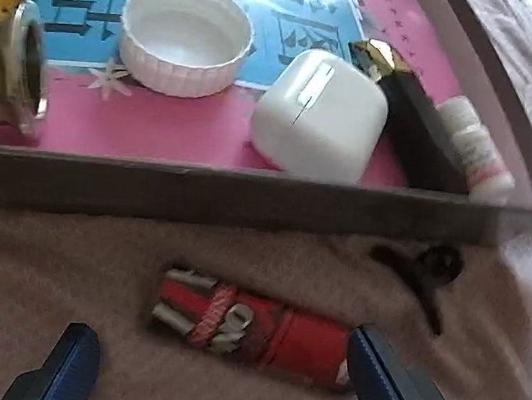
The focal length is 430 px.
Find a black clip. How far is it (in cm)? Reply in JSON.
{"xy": [424, 272], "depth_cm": 16.1}
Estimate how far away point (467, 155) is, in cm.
16.3
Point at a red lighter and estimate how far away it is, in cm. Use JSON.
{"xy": [256, 329], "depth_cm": 12.9}
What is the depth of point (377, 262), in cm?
16.0
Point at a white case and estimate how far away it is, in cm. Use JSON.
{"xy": [319, 125], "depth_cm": 14.9}
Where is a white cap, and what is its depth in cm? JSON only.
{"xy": [189, 36], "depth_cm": 16.0}
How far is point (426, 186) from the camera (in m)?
0.162
